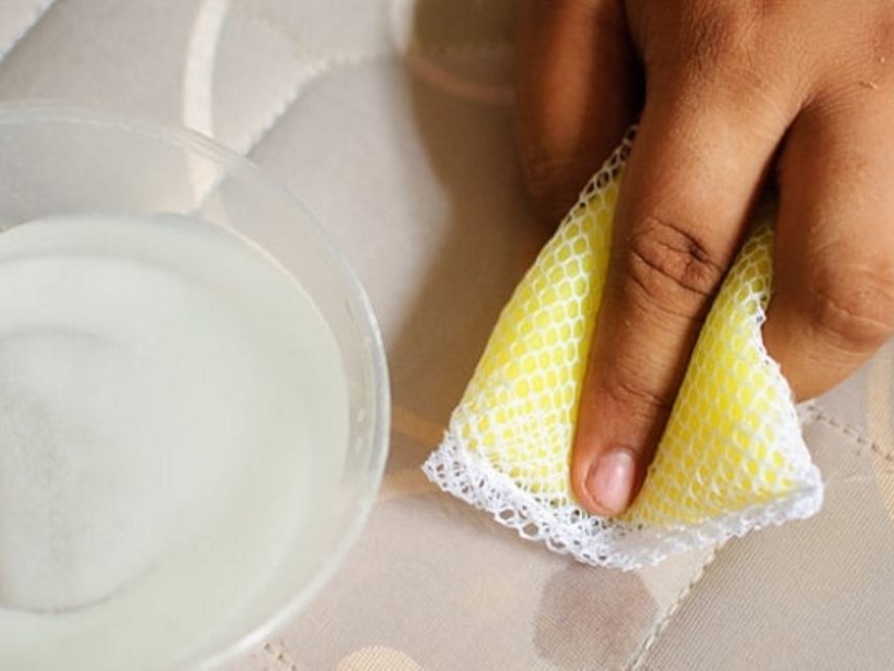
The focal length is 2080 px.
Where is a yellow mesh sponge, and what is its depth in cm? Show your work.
Position in the image: (698, 444)
Opposite edges: (476, 370), (817, 470)
Size in pixels = sqrt((817 - 476)**2 + (470 - 370)**2) = 355 px
True size ~ 7.0 cm
Distance from the camera = focal length * true size / size in pixels = 2080 * 7.0 / 355 = 41.0 cm
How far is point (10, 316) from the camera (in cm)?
40.5
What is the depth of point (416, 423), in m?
0.43
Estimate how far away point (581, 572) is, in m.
0.42
